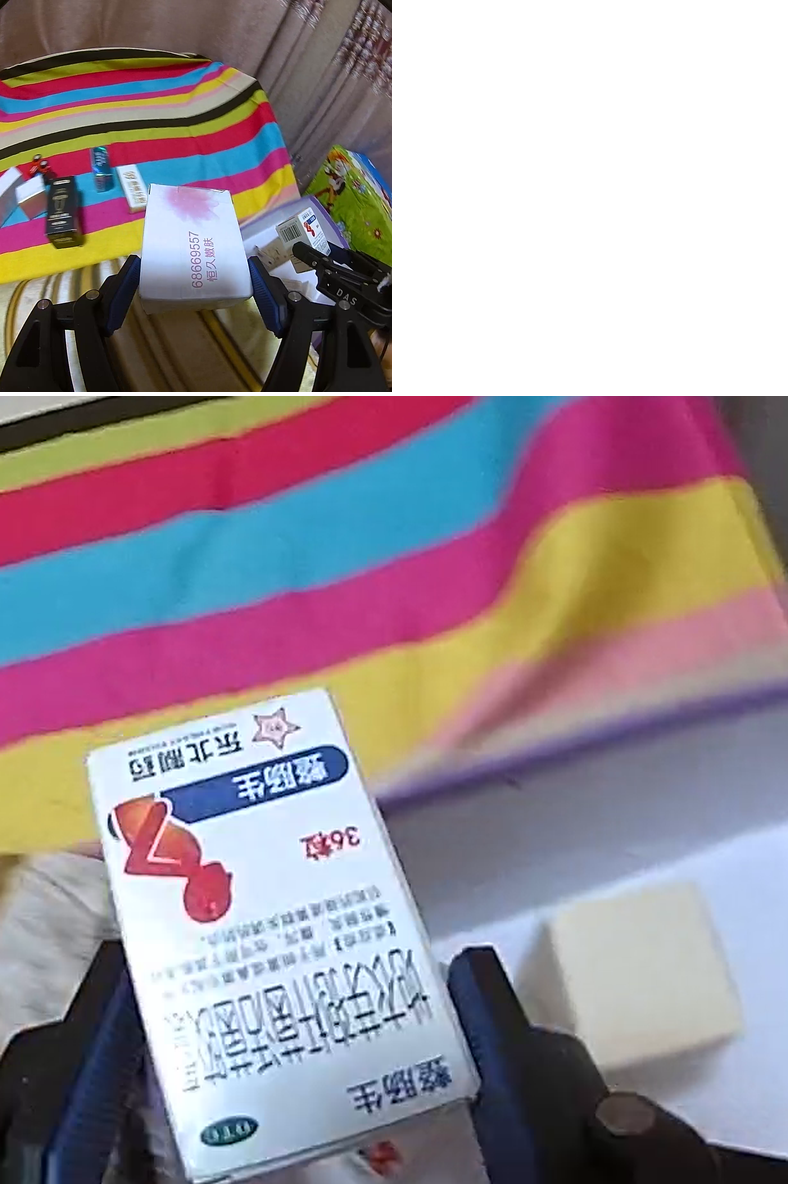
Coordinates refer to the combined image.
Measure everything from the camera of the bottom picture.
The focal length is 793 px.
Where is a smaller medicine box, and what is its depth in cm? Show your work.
Position in the image: (275, 918)
Opposite edges: (130, 975), (411, 893)
Apparent size = √((411 - 130)² + (975 - 893)²) = 293 px
True size ≈ 4.0 cm
Depth = focal length × true size / apparent size = 793 × 4.0 / 293 = 10.8 cm
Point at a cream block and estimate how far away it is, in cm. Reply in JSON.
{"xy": [639, 968], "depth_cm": 20.2}
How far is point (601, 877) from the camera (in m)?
0.31
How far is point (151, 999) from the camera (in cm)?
10.1
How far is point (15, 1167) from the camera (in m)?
0.07
